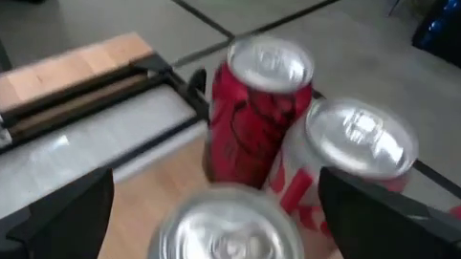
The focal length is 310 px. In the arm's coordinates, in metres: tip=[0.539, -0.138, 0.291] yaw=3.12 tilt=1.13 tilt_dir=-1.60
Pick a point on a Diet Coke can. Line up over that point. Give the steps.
Diet Coke can: pixel (349, 137)
Where the gripper would land: (213, 220)
Offset right in the image ≈ 0.073 m
Offset up in the image ≈ 0.047 m
Image right, in the arm's axes = (cos(yaw), sin(yaw)) = (cos(3.12), sin(3.12)) = (-1.000, 0.022)
Image up, in the arm's axes = (-sin(yaw), cos(yaw)) = (-0.022, -1.000)
Move = offset right * image right + offset up * image up = 0.073 * (-1.000, 0.022) + 0.047 * (-0.022, -1.000) = (-0.074, -0.045) m
New position = tip + move = (0.539, -0.138) + (-0.074, -0.045) = (0.465, -0.183) m
Distance to move = sqrt((-0.074)^2 + (-0.045)^2) = 0.087 m
Already lined up (within 0.02 m)? 0.087 >= 0.02, so no
